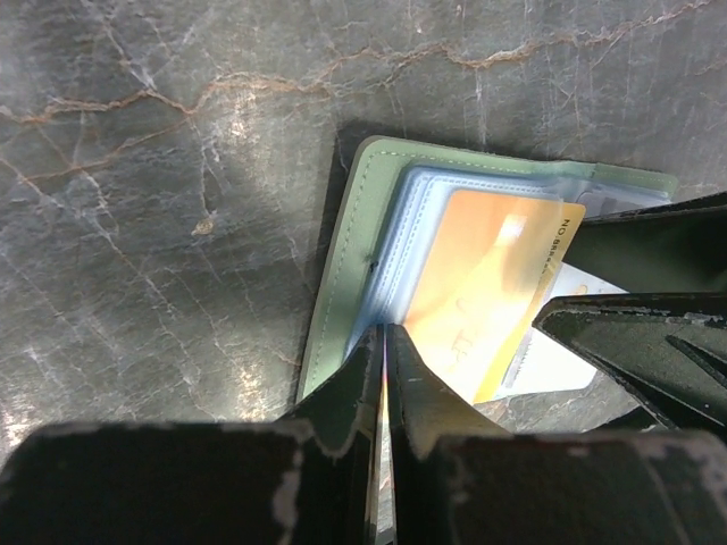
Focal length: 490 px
I'm checking: the point at column 324, row 265 further than 0.056 m from the camera? Reply YES or NO.
YES

Which is more close to camera, the point at column 661, row 186 or the point at column 223, row 59?
The point at column 223, row 59 is in front.

Which one's nearer, the point at column 212, row 133 or the point at column 593, row 181?
It's the point at column 212, row 133.

Compute the depth of the point at column 285, row 93 in camera coordinates. (Unit: meters) No need to be exact.
Roughly 0.11 m.

